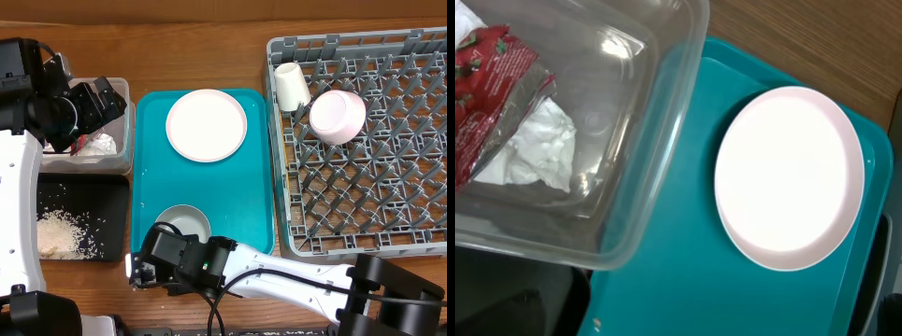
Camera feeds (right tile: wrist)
the napkin at 530,149 left/right from fingers - 12.7 cm to the left
end effector to the napkin at 530,149 axial - 15.5 cm
